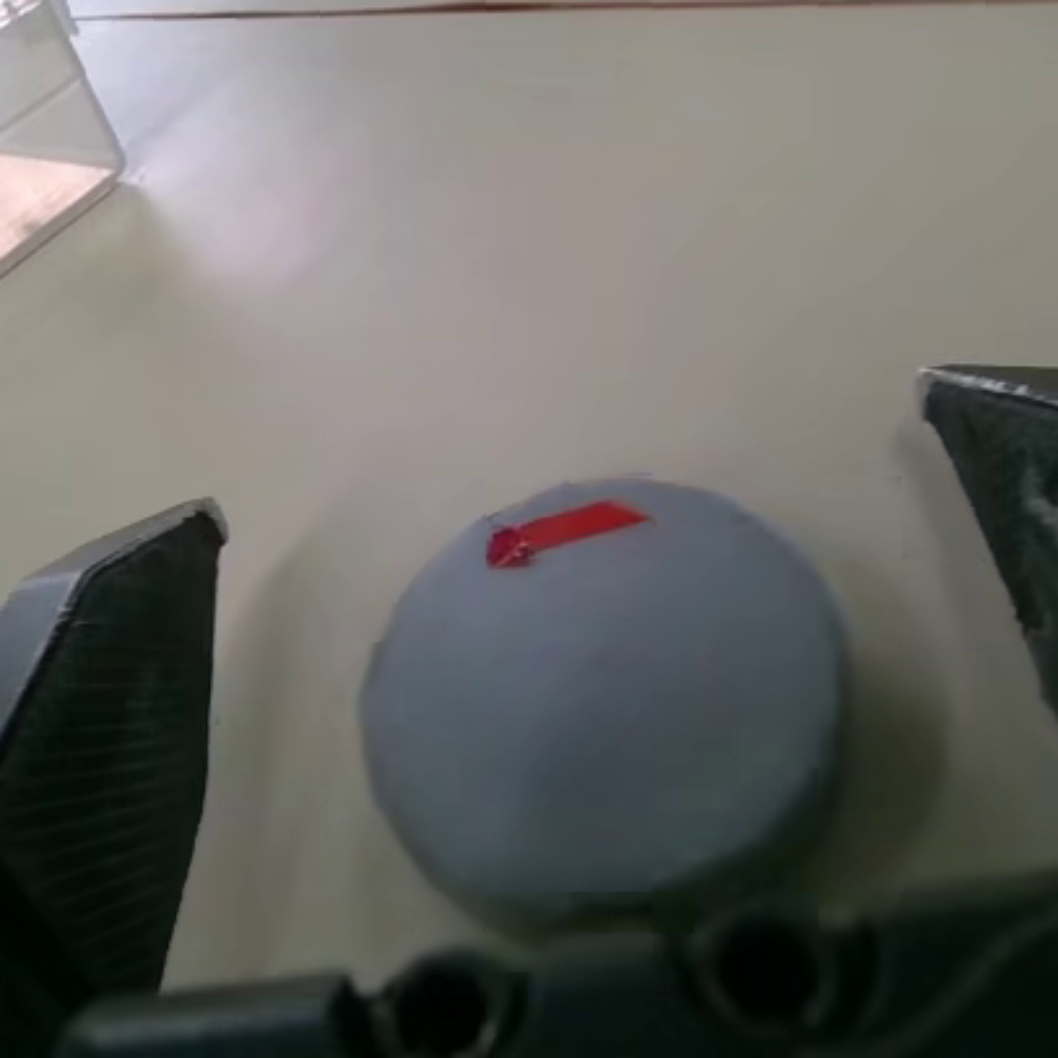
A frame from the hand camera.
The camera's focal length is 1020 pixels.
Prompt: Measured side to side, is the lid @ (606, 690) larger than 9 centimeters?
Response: No.

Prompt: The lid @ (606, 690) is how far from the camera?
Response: Approximately 8.5 centimeters.

